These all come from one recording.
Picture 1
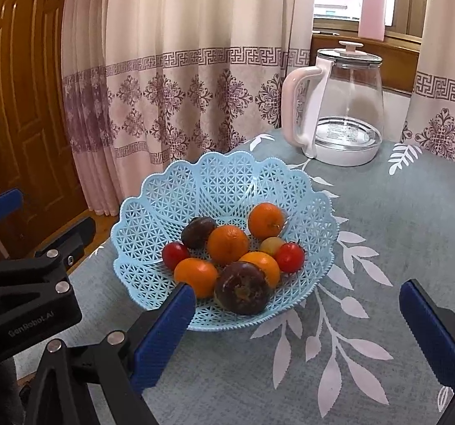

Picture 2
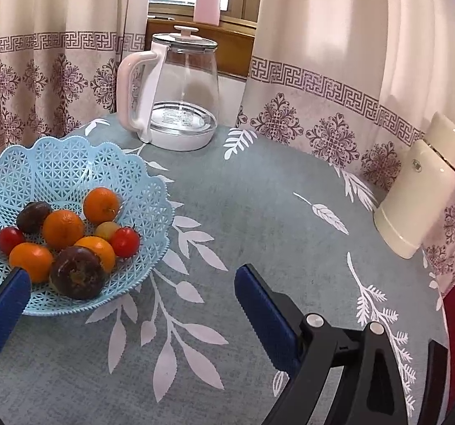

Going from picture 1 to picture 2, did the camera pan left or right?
right
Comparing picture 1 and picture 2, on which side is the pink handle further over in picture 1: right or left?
right
